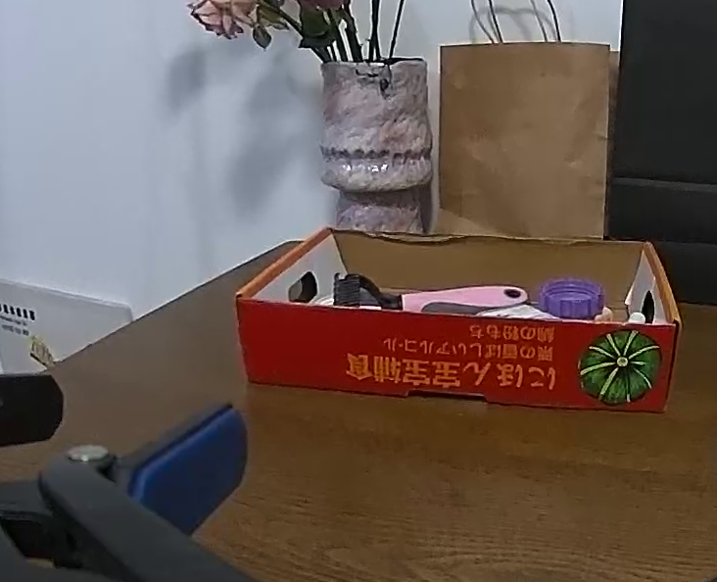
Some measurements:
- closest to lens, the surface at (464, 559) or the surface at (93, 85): The surface at (464, 559).
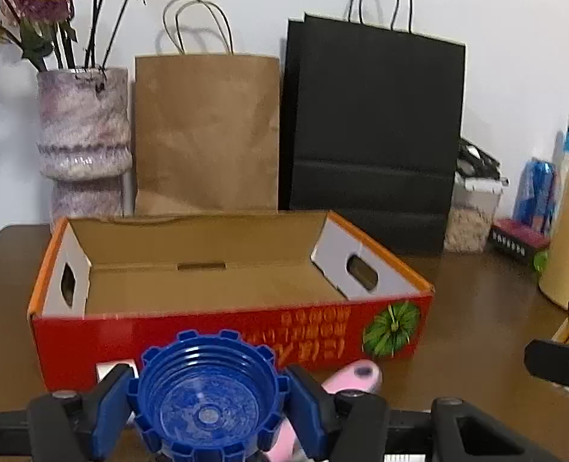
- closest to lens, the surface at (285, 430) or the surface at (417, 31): The surface at (285, 430).
